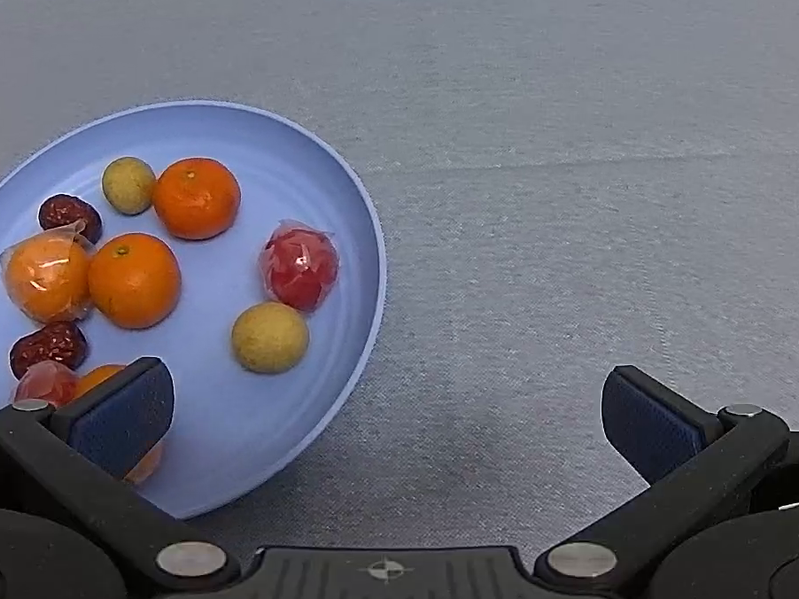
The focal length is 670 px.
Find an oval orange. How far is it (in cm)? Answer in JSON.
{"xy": [195, 196], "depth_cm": 27.4}
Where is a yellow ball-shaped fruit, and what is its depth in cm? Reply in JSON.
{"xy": [268, 336], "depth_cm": 23.6}
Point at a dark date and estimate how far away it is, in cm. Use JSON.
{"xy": [62, 344], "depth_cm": 23.8}
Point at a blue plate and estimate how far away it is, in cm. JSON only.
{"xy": [239, 428], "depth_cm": 23.1}
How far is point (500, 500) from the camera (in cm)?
21.3
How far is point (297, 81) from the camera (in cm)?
35.5
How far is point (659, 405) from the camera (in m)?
0.11
